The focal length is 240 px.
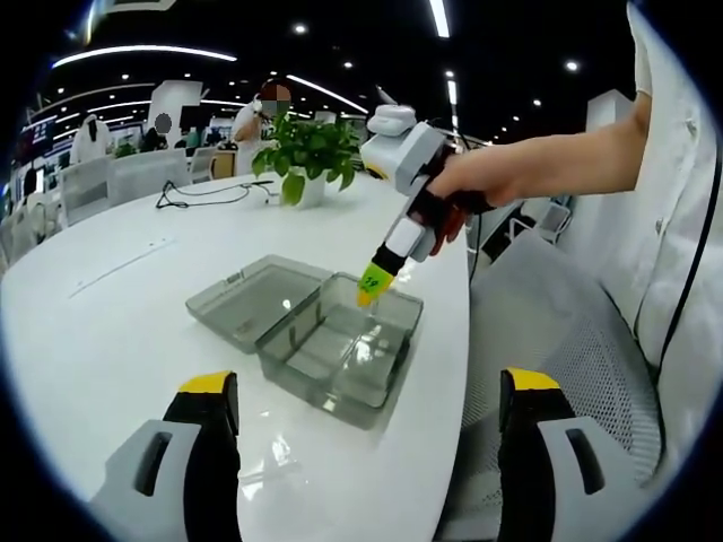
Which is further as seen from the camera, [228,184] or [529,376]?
[228,184]

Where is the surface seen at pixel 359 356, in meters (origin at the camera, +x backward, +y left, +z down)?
(-0.246, 0.007, 0.093)

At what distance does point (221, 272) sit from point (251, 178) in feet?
3.07

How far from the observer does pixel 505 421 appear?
0.07 m

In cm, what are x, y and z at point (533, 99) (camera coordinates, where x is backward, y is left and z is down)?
(-258.9, -297.2, -302.1)

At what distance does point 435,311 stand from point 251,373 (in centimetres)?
26.7

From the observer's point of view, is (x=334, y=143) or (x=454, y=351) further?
(x=334, y=143)

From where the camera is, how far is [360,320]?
298 mm

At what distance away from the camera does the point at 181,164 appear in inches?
31.97

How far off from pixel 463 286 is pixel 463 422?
0.939ft

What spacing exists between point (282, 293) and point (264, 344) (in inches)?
3.97

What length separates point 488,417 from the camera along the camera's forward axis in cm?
18.7

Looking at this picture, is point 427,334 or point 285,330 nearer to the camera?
point 285,330

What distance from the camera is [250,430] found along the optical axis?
0.473 feet

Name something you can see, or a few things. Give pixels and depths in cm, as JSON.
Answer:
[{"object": "box", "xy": [328, 390], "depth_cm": 15.8}]

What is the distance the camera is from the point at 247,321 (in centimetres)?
22.2

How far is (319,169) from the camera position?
65.1 cm

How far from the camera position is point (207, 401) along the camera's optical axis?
63 mm
